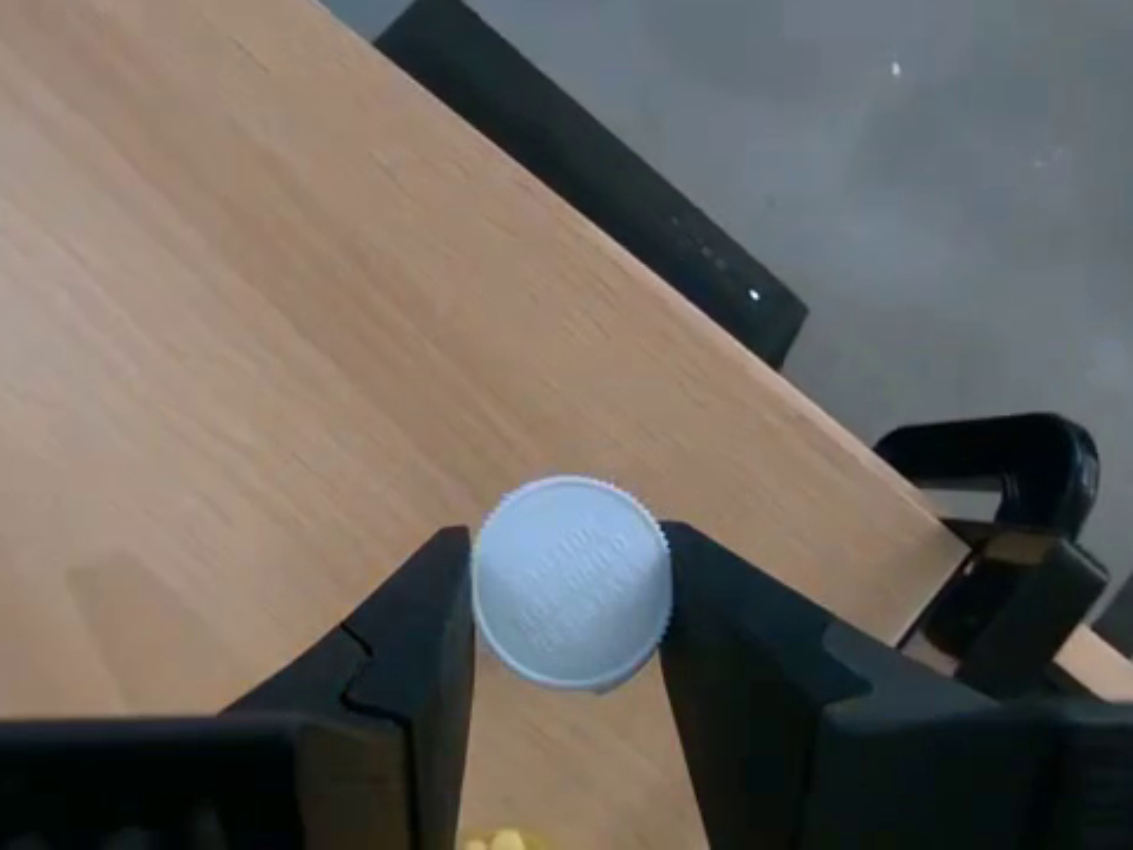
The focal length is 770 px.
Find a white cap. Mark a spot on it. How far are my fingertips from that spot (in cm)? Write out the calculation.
Where the fingertips would meet: pixel (570, 555), depth ≈ 10.9 cm
White cap: pixel (567, 551), depth ≈ 9.8 cm
Forward = object depth − fingertip depth = 9.8 − 10.9 = -1.1 cm
Right of the fingertips ≈ -0.1 cm
Down from the fingertips ≈ -0.2 cm
Distance = √(forward² + right² + down²) = √((-1.1)² + (-0.1)² + (-0.2)²) = 1.1 cm
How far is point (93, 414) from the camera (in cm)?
16.1
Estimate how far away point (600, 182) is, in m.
0.671
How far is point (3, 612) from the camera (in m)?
0.158
